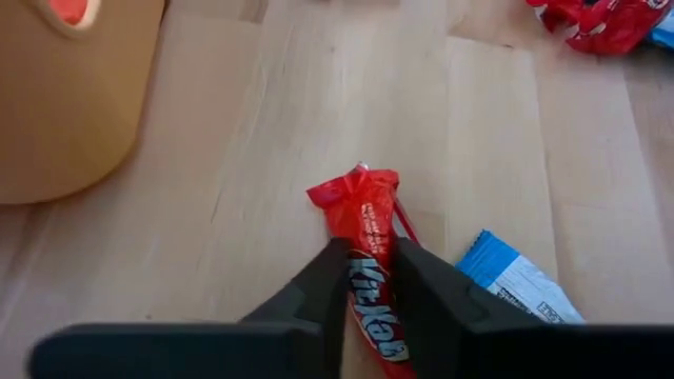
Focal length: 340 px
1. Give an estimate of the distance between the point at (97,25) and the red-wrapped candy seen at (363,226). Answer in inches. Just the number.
3.5
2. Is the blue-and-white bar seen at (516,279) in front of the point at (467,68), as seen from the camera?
Yes
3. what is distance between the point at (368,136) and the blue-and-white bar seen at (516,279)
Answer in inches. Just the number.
3.0
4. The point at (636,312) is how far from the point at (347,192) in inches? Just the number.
4.6
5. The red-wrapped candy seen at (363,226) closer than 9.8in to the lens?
Yes
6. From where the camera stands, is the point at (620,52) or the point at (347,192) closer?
point at (347,192)
